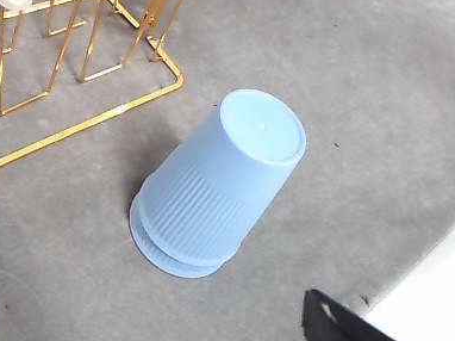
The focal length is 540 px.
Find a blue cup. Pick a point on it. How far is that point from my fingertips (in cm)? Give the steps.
Where the fingertips would meet: pixel (153, 309), depth ≈ 12.3 cm
Blue cup: pixel (194, 209), depth ≈ 34.0 cm
Forward = object depth − fingertip depth = 34.0 − 12.3 = 21.7 cm
Right of the fingertips ≈ 2.7 cm
Down from the fingertips ≈ -1.1 cm
Distance = √(forward² + right² + down²) = √(21.7² + 2.7² + (-1.1)²) = 21.9 cm
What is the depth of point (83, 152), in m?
0.420
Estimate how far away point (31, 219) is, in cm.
37.5
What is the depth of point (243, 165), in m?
0.305
